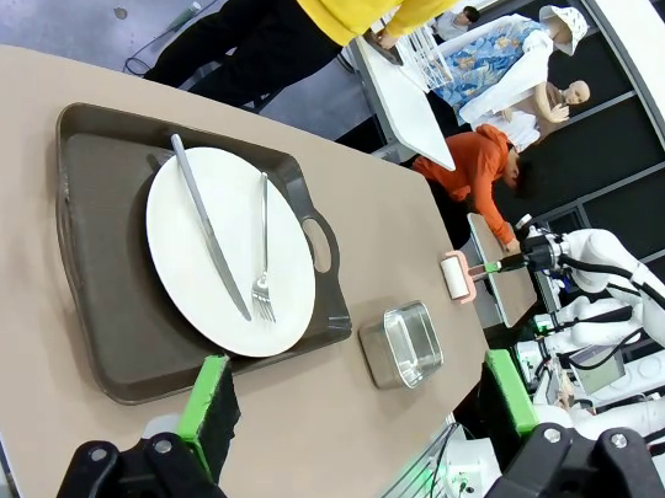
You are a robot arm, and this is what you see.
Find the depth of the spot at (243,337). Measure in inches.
Approx. 18 in
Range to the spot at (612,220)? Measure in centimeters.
Approx. 400 cm
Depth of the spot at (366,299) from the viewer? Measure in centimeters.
Approx. 74 cm
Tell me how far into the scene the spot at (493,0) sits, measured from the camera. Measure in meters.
Approx. 4.17 m
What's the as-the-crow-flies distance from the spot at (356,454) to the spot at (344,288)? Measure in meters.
Approx. 0.26 m
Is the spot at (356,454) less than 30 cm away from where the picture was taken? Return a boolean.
False
